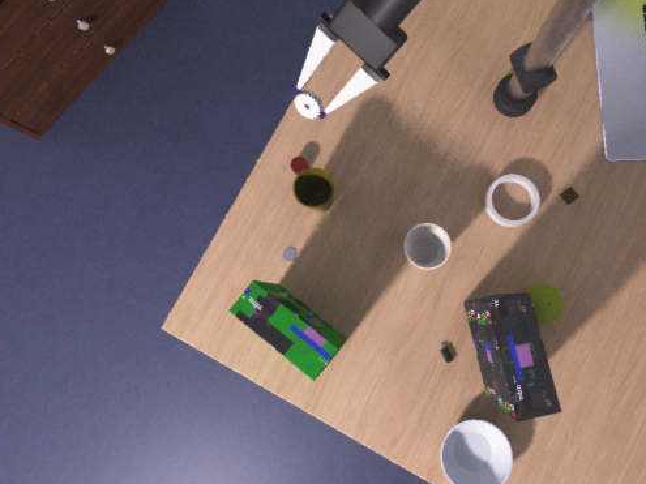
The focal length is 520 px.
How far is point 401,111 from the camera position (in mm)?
954

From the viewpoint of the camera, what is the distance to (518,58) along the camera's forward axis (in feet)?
2.58

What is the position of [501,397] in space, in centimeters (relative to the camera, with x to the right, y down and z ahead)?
(26.2, 22.5, 74.3)

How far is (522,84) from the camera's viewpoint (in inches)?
31.26

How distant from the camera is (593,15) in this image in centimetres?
91.9

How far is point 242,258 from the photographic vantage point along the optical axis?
95.7 centimetres

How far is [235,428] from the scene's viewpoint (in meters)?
1.63

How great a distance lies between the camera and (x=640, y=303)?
2.837 ft

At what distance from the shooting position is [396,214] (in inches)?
36.73

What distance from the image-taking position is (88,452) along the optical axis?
168.0 cm
